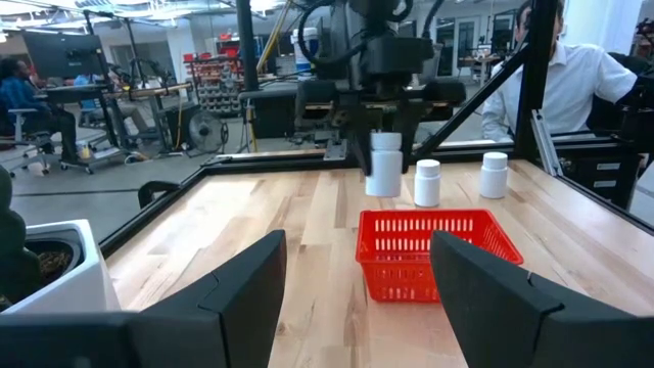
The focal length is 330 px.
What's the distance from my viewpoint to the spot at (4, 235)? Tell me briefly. In camera coordinates, the spot at (4, 235) has a depth of 8.1 inches.
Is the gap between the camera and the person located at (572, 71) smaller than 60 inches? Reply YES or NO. YES.
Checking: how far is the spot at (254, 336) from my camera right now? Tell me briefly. The estimated depth of the spot at (254, 336) from the camera is 2.9 inches.
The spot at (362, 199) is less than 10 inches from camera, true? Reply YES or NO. NO.
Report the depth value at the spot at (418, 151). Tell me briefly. The spot at (418, 151) appears at a camera distance of 33.8 inches.
